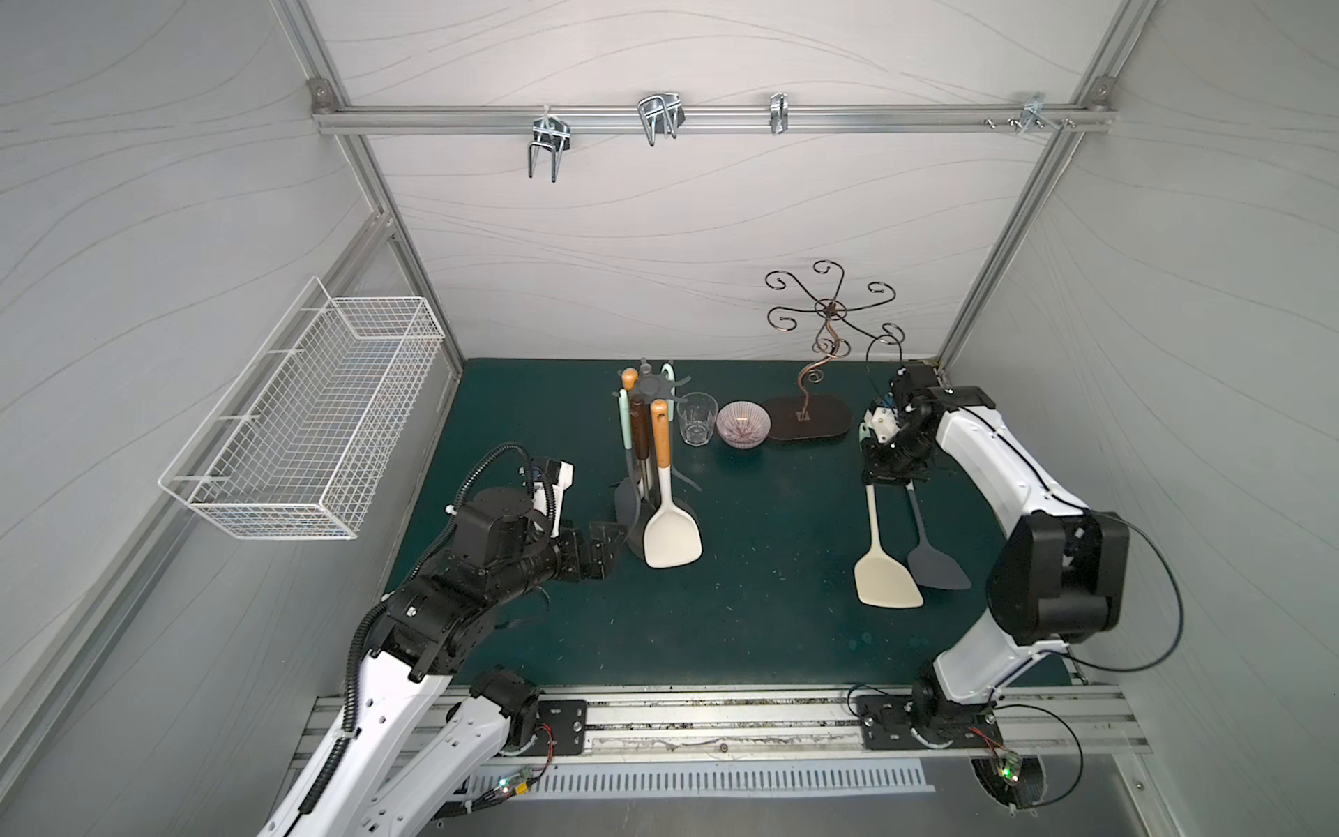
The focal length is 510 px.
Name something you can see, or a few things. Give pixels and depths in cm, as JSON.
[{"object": "brown metal scroll stand", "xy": [803, 416], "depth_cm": 111.1}, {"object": "pink striped bowl", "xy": [743, 424], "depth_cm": 110.1}, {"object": "grey utensil mint handle", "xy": [627, 489], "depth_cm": 88.5}, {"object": "grey utensil rack stand", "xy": [653, 387], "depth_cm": 64.8}, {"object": "clear drinking glass", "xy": [696, 410], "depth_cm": 108.5}]
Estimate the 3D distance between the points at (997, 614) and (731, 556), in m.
0.473
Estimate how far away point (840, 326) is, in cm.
87.0
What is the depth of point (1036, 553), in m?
0.461
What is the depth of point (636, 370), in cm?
66.0
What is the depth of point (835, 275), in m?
0.929
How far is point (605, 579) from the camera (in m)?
0.615
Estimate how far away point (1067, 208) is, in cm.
88.8
